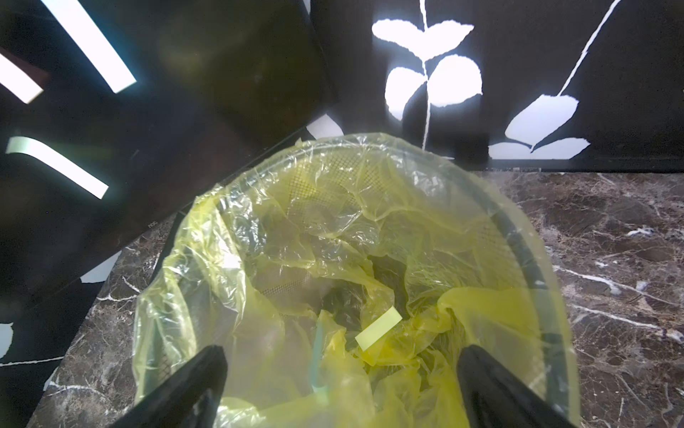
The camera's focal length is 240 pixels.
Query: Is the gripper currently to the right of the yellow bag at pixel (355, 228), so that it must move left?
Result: no
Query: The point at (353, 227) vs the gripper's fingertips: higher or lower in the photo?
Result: higher
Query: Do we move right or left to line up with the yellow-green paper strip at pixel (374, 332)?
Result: right
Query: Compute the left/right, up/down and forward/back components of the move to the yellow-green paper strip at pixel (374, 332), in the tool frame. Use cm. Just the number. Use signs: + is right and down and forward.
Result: (4.6, 18.3, 16.5)
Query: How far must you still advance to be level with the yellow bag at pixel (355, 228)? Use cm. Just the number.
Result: 17.8
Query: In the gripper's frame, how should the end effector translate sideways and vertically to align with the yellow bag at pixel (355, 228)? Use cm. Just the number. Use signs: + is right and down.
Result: (1.7, 4.2)
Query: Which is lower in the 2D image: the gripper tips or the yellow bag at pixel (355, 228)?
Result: the gripper tips
